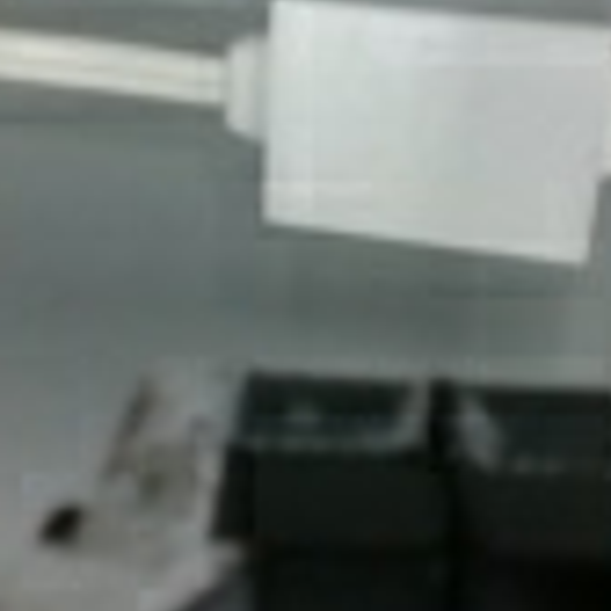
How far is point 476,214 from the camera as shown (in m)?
0.14

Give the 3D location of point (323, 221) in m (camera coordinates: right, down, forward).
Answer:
(0.002, -0.011, 0.144)

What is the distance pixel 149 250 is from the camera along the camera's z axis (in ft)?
0.58

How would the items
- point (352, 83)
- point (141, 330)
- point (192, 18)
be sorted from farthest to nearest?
point (141, 330)
point (192, 18)
point (352, 83)

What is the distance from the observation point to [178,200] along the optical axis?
0.17 meters

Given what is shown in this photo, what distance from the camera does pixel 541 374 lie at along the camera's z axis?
7.14 inches

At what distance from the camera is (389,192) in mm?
143

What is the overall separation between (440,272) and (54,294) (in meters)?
0.06

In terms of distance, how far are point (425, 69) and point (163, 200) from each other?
0.05 metres

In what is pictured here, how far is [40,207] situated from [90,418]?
37mm

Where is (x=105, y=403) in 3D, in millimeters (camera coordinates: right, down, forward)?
(-33, 16, 187)

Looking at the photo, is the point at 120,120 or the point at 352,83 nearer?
the point at 352,83

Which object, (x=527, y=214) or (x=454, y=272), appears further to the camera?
(x=454, y=272)

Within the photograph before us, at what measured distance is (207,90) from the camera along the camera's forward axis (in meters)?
0.16

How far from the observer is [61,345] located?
0.601ft

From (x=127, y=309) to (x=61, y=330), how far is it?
1.1 cm

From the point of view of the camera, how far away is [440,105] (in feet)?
0.45

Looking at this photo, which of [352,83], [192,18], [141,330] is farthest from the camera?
[141,330]

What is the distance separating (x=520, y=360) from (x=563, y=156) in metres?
0.05

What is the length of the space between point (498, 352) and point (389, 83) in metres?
0.06

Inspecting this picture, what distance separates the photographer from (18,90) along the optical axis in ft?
0.55

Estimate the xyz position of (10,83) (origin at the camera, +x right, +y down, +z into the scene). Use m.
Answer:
(-0.043, -0.033, 0.167)

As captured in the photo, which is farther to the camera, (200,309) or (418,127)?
(200,309)
